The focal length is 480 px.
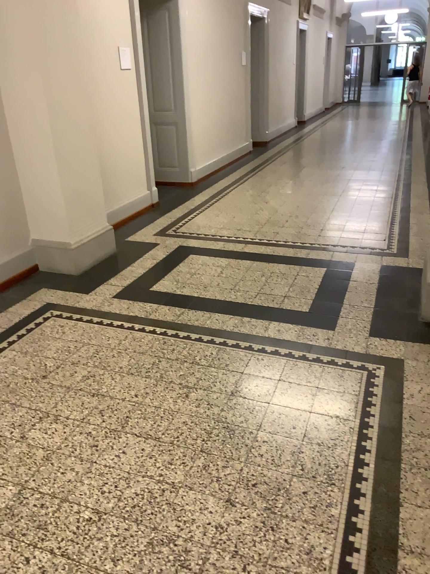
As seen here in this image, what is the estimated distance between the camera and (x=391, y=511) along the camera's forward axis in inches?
68.4

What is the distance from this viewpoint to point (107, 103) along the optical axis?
181 inches

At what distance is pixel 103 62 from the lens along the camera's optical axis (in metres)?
4.34

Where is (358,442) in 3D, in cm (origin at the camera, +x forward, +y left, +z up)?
(207, -62, -68)

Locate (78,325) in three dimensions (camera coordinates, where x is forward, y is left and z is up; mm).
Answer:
(3131, 904, -261)

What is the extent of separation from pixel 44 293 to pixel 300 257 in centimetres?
210

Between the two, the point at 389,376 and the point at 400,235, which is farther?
the point at 400,235

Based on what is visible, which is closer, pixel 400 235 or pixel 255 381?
pixel 255 381

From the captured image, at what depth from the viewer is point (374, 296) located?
3383mm

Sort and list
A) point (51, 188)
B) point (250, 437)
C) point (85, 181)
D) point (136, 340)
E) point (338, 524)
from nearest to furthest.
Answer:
point (338, 524) < point (250, 437) < point (136, 340) < point (51, 188) < point (85, 181)

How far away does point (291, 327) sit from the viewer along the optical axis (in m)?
3.02

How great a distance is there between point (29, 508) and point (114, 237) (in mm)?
3163

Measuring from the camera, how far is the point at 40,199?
374 centimetres

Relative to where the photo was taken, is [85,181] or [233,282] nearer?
[233,282]

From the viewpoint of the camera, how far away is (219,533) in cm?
168

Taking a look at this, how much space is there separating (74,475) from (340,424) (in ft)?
3.89

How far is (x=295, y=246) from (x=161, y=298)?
149 centimetres

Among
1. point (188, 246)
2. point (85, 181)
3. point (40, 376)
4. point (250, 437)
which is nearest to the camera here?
point (250, 437)

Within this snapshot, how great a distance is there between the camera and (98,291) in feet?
11.8

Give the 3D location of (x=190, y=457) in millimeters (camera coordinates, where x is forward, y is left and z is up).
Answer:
(2020, 108, -729)

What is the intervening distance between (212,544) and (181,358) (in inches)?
47.0

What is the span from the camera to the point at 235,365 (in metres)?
2.65

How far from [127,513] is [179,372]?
3.01ft
